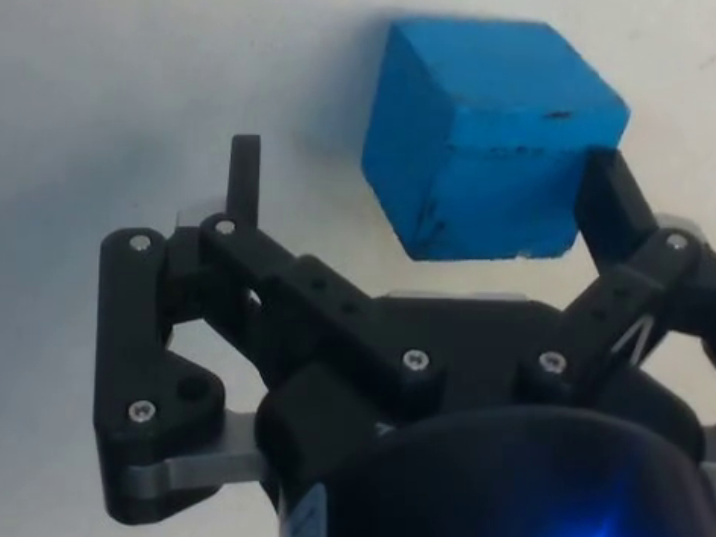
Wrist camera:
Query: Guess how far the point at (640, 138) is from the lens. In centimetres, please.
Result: Depth: 30.7 cm.
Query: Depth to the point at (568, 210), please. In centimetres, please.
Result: Roughly 24.0 cm.
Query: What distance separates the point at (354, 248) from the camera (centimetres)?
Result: 32.3 cm, roughly.
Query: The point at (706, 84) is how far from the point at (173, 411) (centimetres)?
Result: That's roughly 22.2 cm.
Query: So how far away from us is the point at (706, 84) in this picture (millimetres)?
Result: Around 298 mm.
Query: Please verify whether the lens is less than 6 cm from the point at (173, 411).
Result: No
